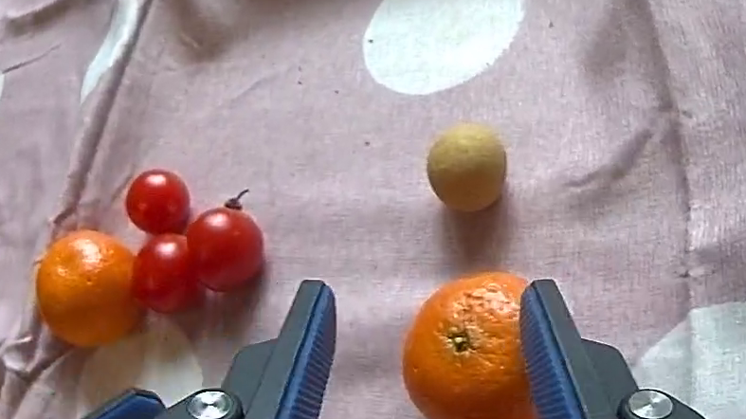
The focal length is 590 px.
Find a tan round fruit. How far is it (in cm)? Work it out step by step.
Pixel: (468, 164)
Edge pixels: (466, 123), (466, 212)
Size in the image = 212 − 123 = 89 px
Physical size ≈ 2.7 cm
Depth = focal length × physical size ÷ size in the image = 590 × 2.7 ÷ 89 = 17.9 cm
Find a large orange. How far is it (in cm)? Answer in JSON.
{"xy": [463, 361], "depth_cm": 12.8}
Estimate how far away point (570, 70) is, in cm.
20.2
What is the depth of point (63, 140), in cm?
28.9
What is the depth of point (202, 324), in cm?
20.3
